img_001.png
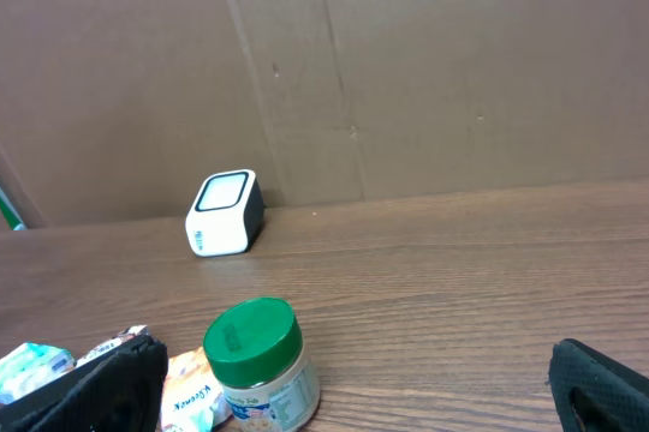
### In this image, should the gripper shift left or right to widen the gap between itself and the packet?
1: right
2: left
1

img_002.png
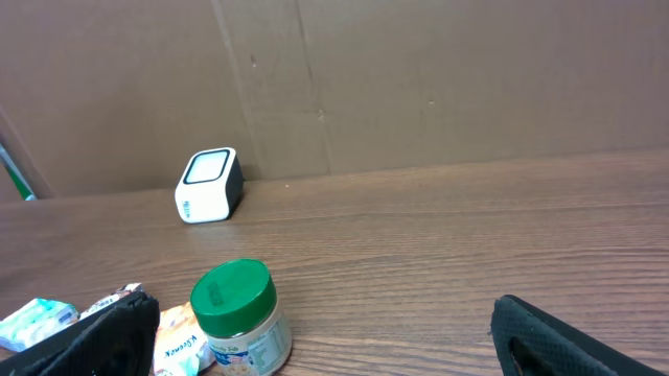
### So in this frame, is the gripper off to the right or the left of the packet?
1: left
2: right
2

